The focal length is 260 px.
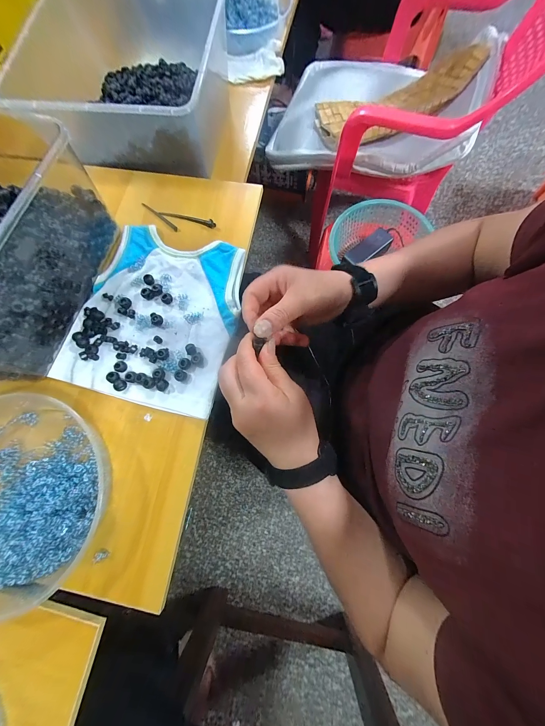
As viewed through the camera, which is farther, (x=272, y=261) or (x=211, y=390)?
(x=272, y=261)

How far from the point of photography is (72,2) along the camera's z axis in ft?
1.43

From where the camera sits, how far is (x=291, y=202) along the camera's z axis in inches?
39.58

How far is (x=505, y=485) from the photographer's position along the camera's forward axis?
0.552 feet

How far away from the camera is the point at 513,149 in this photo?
979mm

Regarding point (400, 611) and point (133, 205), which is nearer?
point (400, 611)

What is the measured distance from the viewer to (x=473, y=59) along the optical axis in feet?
1.82

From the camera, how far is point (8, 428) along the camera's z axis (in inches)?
13.57

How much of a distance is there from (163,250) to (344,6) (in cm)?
106.3

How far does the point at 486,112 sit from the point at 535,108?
1024mm

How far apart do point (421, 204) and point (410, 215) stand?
0.15m

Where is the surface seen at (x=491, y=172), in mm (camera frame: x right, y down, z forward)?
(837, -733, 976)

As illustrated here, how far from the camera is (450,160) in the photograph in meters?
0.54

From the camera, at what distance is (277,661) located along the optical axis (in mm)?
691

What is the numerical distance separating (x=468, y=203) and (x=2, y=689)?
1550 mm

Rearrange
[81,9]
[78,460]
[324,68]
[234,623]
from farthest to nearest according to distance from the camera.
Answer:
1. [324,68]
2. [234,623]
3. [81,9]
4. [78,460]

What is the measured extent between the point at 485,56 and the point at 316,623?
1.37m

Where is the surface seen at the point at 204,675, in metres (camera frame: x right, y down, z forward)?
(-0.166, 0.754, 0.642)

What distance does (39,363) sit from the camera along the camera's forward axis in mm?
337

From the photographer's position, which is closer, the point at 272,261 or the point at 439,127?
the point at 439,127

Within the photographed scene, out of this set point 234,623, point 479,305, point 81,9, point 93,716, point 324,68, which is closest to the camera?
point 479,305

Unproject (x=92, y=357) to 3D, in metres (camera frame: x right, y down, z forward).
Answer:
(-0.251, -0.009, 0.364)

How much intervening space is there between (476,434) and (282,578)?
30.66 inches
